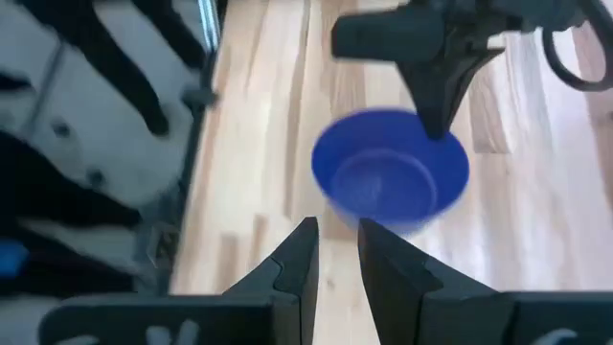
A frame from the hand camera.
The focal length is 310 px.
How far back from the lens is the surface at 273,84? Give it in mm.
451 mm
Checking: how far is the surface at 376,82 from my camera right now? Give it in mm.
425 mm
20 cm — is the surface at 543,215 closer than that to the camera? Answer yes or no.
no
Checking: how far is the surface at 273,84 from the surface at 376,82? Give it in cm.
15 cm
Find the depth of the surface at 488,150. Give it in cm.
37 cm
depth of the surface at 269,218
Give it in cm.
39 cm
